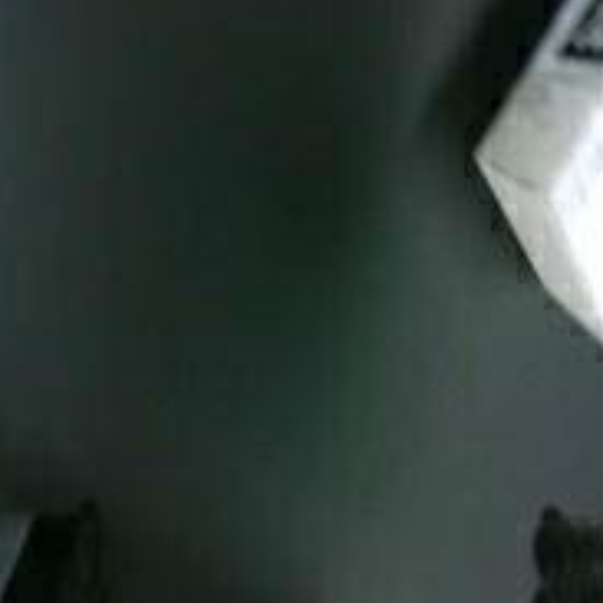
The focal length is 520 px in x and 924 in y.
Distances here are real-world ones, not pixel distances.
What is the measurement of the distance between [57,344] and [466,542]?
0.118 metres

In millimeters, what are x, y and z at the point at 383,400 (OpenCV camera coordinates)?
(23, 15, 145)

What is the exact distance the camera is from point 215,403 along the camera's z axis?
0.456 feet

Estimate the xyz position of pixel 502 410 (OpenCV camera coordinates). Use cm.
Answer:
(5.7, 1.7, 15.1)

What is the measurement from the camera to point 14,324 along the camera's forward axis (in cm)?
12.9

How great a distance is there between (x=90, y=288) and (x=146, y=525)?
0.040m

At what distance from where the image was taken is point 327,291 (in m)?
0.138

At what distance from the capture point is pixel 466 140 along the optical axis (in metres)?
0.136

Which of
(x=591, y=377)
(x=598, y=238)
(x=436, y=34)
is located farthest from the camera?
(x=591, y=377)

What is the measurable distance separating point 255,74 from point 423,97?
0.043 m

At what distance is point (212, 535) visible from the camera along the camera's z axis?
145 millimetres

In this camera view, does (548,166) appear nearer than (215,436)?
Yes

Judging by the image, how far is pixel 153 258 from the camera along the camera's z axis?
0.131 meters

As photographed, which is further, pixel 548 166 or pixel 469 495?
pixel 469 495

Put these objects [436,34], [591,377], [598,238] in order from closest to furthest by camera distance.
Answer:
1. [598,238]
2. [436,34]
3. [591,377]

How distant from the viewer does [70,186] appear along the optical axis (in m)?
0.126

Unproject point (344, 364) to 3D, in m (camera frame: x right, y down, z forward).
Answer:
(0.012, 0.010, 0.142)

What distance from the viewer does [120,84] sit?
0.404 ft

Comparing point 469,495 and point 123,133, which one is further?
point 469,495

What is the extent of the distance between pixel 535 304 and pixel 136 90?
0.363 feet

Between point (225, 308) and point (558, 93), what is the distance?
0.084 metres

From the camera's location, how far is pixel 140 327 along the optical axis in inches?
5.25
